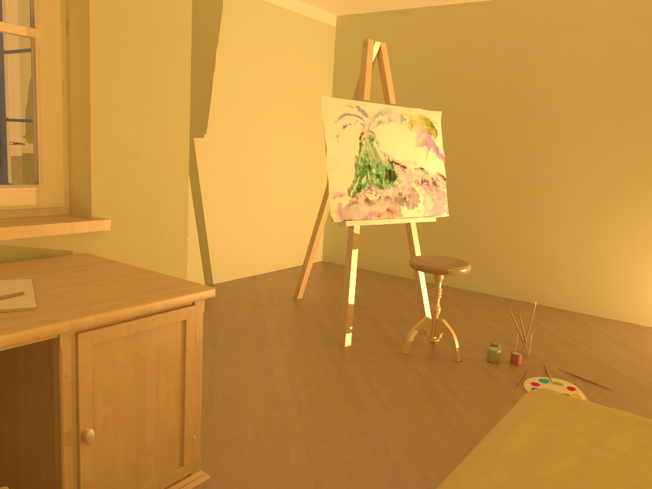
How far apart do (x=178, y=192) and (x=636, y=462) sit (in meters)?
1.88

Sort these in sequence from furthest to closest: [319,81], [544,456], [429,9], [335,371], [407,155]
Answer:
[319,81] → [429,9] → [407,155] → [335,371] → [544,456]

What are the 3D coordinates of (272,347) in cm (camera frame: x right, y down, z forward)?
(-31, 59, 324)

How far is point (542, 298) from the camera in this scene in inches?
180

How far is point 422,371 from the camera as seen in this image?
303cm

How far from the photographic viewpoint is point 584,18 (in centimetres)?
417

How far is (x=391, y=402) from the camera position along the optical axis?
2.63 metres

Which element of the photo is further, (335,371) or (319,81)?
(319,81)

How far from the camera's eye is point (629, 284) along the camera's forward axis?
4186mm

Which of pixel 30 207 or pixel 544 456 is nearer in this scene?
pixel 544 456

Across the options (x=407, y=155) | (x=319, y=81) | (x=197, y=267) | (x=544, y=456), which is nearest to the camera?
(x=544, y=456)

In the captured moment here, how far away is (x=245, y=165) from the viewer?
4704mm

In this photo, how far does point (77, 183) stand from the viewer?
6.97ft

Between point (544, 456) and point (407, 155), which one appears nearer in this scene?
point (544, 456)

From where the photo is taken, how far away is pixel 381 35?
5157mm

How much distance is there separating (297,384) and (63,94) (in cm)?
164

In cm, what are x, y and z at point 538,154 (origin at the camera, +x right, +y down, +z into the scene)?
(168, -71, 446)

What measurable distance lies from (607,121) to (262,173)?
274 cm

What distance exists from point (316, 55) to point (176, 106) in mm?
3196

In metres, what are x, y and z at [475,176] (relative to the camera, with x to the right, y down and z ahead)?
(1.26, -0.58, 4.78)

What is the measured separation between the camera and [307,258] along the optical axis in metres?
4.18

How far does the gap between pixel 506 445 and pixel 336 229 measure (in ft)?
14.1

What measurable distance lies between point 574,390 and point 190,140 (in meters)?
3.03
